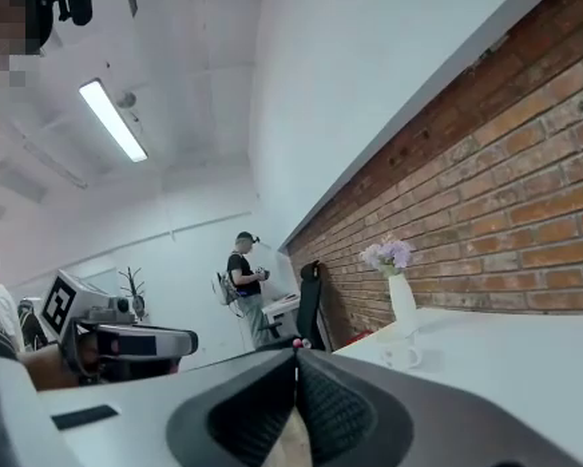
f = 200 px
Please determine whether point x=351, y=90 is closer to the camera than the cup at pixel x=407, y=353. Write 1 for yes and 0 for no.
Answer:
0
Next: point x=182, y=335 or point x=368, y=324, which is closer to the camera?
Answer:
Point x=182, y=335
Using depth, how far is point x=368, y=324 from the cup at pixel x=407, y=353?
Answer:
36.0 inches
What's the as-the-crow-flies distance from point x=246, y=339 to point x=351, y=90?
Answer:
117.2 inches
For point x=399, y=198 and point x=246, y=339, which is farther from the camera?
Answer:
Point x=246, y=339
